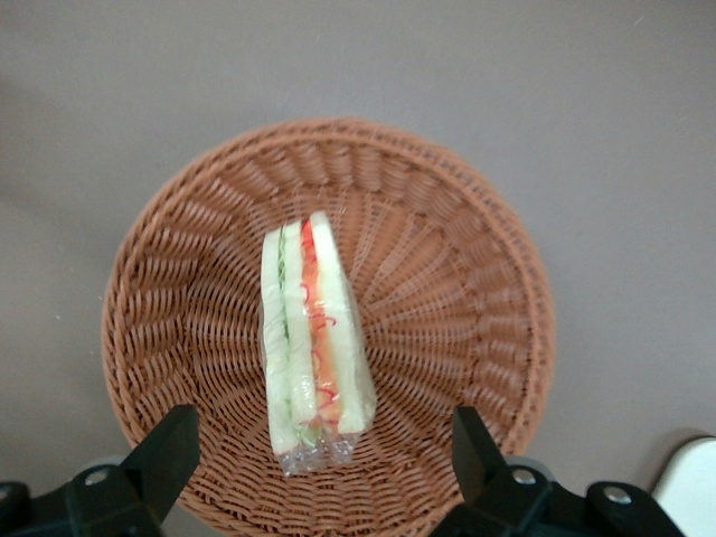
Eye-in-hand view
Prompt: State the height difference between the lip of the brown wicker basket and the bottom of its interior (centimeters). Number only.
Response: 4.3

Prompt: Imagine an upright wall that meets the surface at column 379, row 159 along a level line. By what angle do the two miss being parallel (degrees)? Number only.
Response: 30

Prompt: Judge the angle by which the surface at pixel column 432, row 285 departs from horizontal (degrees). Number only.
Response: 6

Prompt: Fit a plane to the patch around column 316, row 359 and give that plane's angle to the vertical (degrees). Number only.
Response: 48

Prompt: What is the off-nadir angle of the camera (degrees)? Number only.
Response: 6

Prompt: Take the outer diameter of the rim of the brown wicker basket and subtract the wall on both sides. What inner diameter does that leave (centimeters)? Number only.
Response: 26.5

